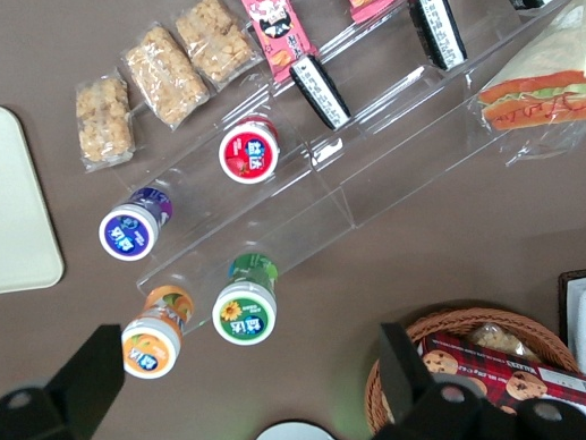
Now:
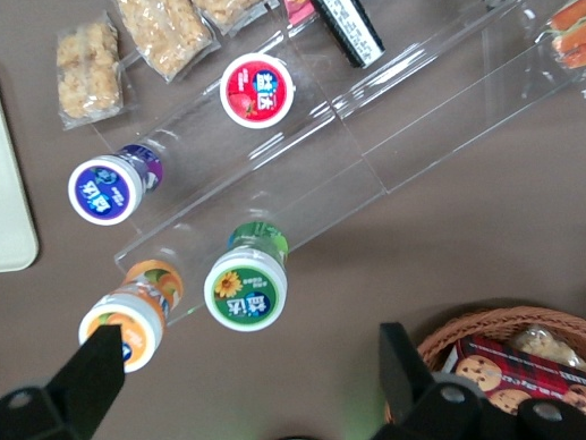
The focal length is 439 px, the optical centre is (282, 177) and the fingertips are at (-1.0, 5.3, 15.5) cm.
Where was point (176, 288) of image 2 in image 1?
[188, 308]
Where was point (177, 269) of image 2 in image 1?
[188, 291]
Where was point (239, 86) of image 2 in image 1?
[234, 152]
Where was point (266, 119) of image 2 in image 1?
[257, 176]
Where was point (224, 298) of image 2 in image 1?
[228, 321]
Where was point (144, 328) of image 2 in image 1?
[167, 344]
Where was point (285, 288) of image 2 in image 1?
[274, 311]
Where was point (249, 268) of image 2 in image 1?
[246, 298]
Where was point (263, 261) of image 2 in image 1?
[257, 292]
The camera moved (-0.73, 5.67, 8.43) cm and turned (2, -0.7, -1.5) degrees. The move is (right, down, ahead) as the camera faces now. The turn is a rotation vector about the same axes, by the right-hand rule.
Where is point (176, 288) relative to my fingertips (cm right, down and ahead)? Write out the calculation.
In image 1: (188, 308)
Lens distortion: small
Without the rotation = (188, 308) rotated by (-2, 0.7, 1.5) degrees = (189, 322)
Parallax in y = 322 − 288 = 34 px
Pixels from centre = 322 − 177 = 145 px
Depth = (focal length × move down − pixels from centre × move ahead) ÷ parallax = (439 × 5.67 − 145 × 8.43) ÷ 34 = (2489.13 − 1222.35) ÷ 34 = 1266.78 ÷ 34 = 37.3 cm
Right of the camera = (x − centre x) × depth ÷ focal length = (176 − 282) × 37.3 ÷ 439 = -9.0 cm
Down from the camera = (y − centre y) × depth ÷ focal length = (288 − 177) × 37.3 ÷ 439 = 9.4 cm
From the fingertips = (right, down, depth) − fingertips = (-9.0, 9.4, 37.3) − (-1.0, 5.3, 15.5) = (-8.0, 4.1, 21.8) cm
Would the fingertips close on that exact spot? no
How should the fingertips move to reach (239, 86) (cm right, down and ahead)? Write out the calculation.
In image 1: (234, 152)
Lens distortion: small
Without the rotation = (234, 152) rotated by (-2, 0.7, 1.5) degrees = (240, 166)
Parallax in y = 166 − 86 = 80 px
Pixels from centre = 166 − 177 = -11 px
Depth = (focal length × move down − pixels from centre × move ahead) ÷ parallax = (439 × 5.67 − (-11) × 8.43) ÷ 80 = (2489.13 − (-92.73)) ÷ 80 = 2581.86 ÷ 80 = 32.3 cm
Right of the camera = (x − centre x) × depth ÷ focal length = (239 − 282) × 32.3 ÷ 439 = -3.2 cm
Down from the camera = (y − centre y) × depth ÷ focal length = (86 − 177) × 32.3 ÷ 439 = -6.7 cm
From the fingertips = (right, down, depth) − fingertips = (-3.2, -6.7, 32.3) − (-1.0, 5.3, 15.5) = (-2.2, -12.0, 16.8) cm
Would the fingertips close on that exact spot? no
